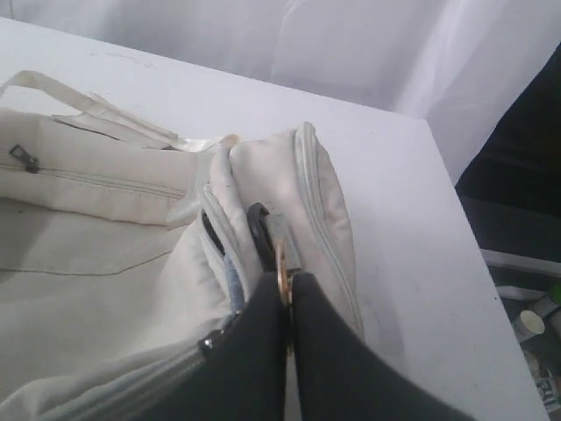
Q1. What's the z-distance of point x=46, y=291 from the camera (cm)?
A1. 32.9 centimeters

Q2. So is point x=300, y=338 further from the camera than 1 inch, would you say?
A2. Yes

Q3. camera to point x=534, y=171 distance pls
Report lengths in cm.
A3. 190.5 centimeters

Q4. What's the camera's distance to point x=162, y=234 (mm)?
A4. 393 millimeters

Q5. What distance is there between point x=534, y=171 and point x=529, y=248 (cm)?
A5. 53.0 centimeters

